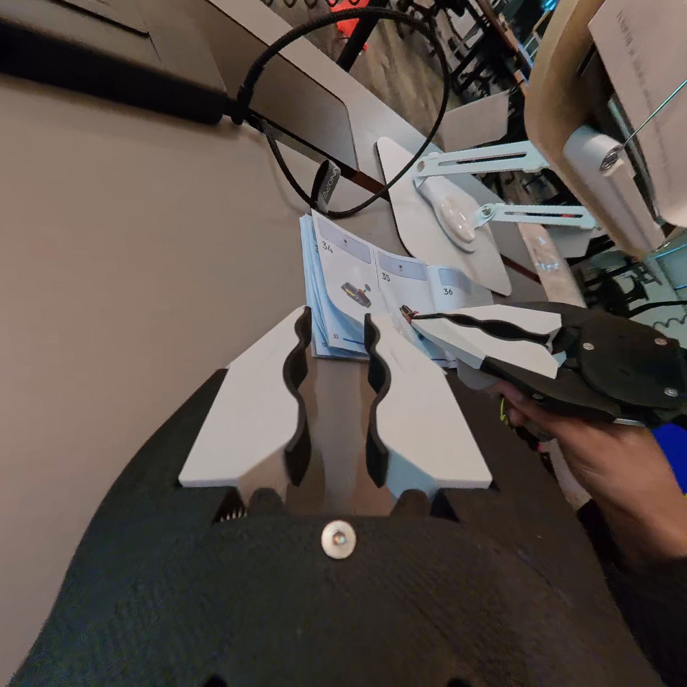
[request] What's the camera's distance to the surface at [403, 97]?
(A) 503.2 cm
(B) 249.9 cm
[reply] (B) 249.9 cm
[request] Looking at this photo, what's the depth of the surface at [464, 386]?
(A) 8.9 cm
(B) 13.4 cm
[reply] (A) 8.9 cm
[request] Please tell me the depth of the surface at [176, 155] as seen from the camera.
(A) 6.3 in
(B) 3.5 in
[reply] (A) 6.3 in
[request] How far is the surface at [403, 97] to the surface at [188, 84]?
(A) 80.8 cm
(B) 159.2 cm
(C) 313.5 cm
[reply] (C) 313.5 cm
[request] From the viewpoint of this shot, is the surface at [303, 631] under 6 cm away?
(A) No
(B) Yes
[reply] (B) Yes
